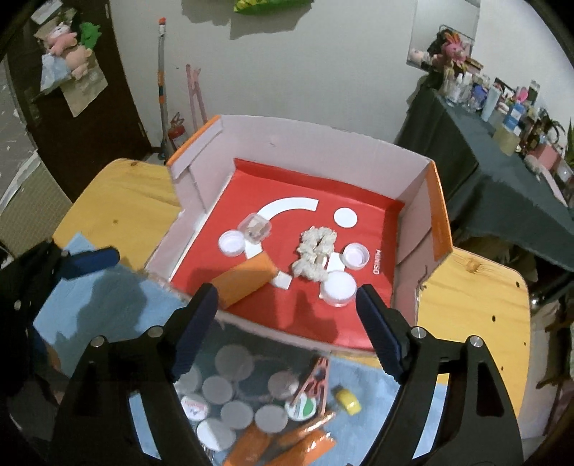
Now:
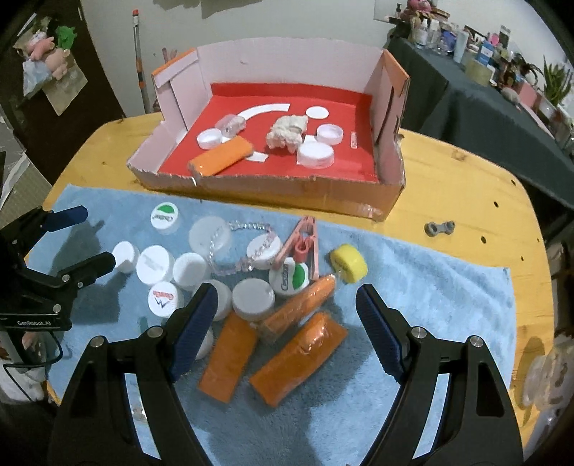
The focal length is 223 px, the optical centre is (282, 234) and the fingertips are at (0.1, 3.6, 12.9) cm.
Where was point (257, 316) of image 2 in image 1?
[273, 431]
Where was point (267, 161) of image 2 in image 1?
[290, 289]
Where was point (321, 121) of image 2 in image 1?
[349, 233]
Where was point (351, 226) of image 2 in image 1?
[357, 362]
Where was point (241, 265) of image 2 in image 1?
[264, 399]
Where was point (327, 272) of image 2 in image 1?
[331, 402]
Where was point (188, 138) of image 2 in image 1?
[208, 227]
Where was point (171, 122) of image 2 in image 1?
[189, 210]
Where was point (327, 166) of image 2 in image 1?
[347, 303]
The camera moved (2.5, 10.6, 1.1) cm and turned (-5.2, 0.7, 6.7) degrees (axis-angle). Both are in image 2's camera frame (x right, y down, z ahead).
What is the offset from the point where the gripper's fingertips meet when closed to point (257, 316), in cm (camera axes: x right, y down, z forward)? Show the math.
Match in image 1: (273, 431)
Lens distortion: too large to triangulate
Depth ≈ 14.1 cm
Right of the camera ≈ -1.7 cm
Down from the camera ≈ 5.4 cm
From the fingertips = (right, down, depth) − fingertips = (-1.7, 5.4, 14.1) − (0.1, 3.6, 12.9) = (-1.8, 1.8, 1.2) cm
Between the fingers? no
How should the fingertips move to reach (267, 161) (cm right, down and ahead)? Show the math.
Match in image 1: (290, 289)
Lens distortion: small
With the camera's turn undone = (290, 289) rotated by (5.2, -0.7, -6.7) degrees = (292, 267)
Parallax in y = 267 − 161 = 106 px
Pixels from centre = 267 − 234 = 33 px
Depth = (focal length × move down − pixels from centre × move ahead) / parallax = (223 × 10.6 − 33 × 1.1) / 106 = (2363.8 − 36.3) / 106 = 2327.5 / 106 = 22.0 cm
Right of the camera ≈ -1.5 cm
Down from the camera ≈ -7.4 cm
From the fingertips = (right, down, depth) − fingertips = (-1.5, -7.4, 22.0) − (0.1, 3.6, 12.9) = (-1.6, -11.0, 9.1) cm
Between the fingers? no
